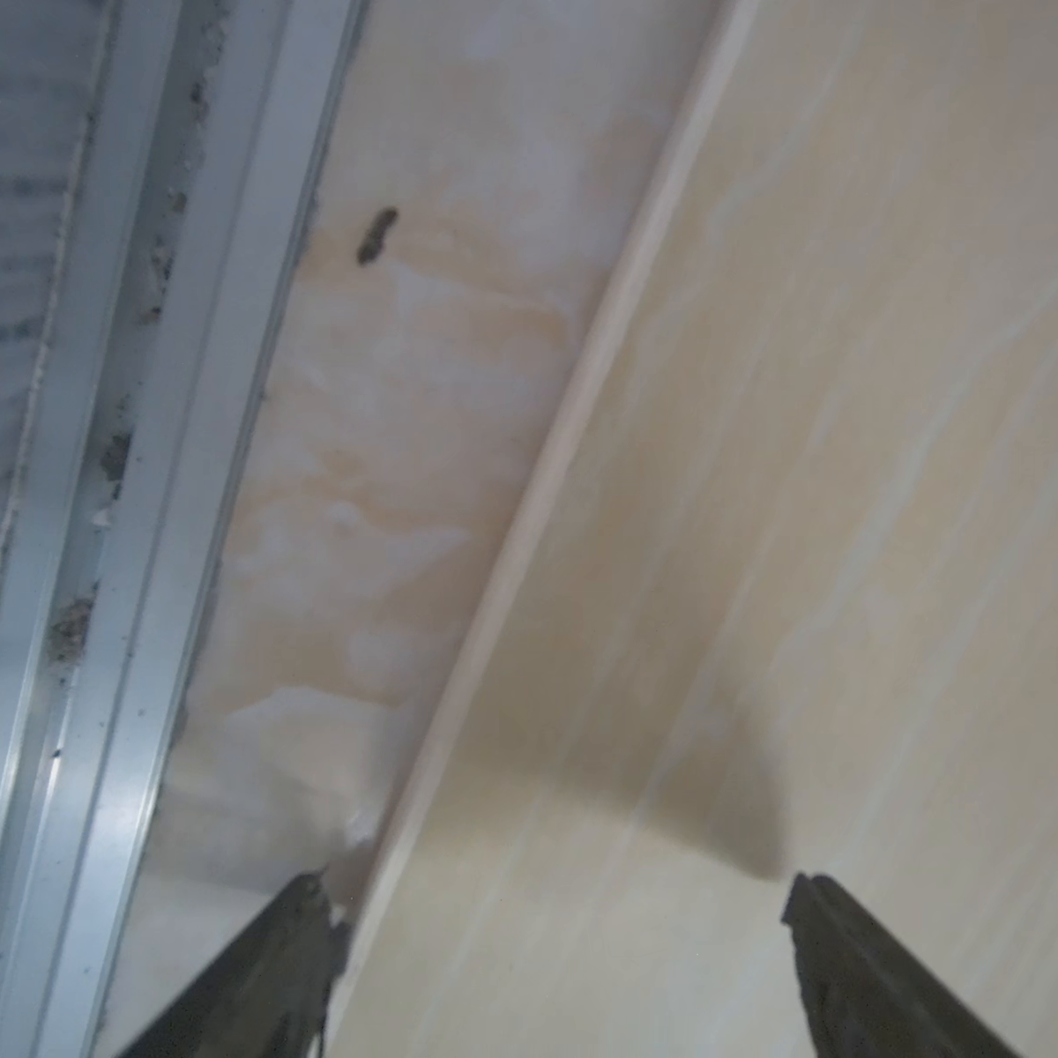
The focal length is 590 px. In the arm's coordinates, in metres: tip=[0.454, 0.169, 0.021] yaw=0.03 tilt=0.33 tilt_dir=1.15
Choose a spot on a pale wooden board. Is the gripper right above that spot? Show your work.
Pale wooden board: at (929, 604)
Going straight down, the gripper lands at: (539, 853)
Offset right in the picture ≈ 0.064 m
Offset up in the picture ≈ 0.042 m
Picture right, in the arm's axes = (cos(yaw), sin(yaw)) = (cos(0.03), sin(0.03)) = (1.000, 0.030)
Picture up, in the arm's axes = (-sin(yaw), cos(yaw)) = (-0.030, 1.000)
Move = offset right × picture right + offset up × picture up = 0.064 × (1.000, 0.030) + 0.042 × (-0.030, 1.000) = (0.063, 0.044) m
Goal = tip + move = (0.454, 0.169) + (0.063, 0.044) = (0.517, 0.213) m
Length of the move = √(0.063² + 0.044²) = 0.077 m
Lined up (within 0.02 m)? 0.077 ≥ 0.02, so no
